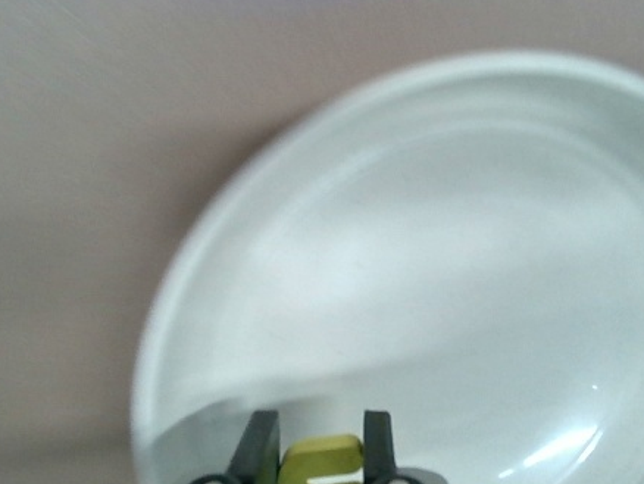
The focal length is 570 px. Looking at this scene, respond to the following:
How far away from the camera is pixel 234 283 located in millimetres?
159

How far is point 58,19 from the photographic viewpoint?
149mm

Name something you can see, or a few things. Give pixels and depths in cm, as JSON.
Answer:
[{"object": "beige plate", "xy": [506, 253], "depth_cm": 17.5}]

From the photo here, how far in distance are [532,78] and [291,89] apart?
0.065 meters

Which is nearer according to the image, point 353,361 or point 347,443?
point 347,443

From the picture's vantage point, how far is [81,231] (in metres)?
0.164

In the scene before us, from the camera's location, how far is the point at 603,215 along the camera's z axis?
0.173 m

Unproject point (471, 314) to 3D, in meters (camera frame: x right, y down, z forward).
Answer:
(0.048, 0.023, 0.179)

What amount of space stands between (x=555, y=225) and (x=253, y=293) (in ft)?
0.311

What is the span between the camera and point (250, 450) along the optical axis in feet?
0.445

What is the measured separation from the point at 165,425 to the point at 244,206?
6.5 cm

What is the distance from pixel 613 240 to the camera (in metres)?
0.176

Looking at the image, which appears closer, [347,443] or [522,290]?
[347,443]

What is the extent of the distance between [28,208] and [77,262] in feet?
0.063

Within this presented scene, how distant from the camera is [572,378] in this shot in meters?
0.189

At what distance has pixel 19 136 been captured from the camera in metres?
0.155

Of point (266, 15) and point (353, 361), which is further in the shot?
point (353, 361)

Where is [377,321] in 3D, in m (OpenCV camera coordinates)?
(0.017, 0.025, 0.176)
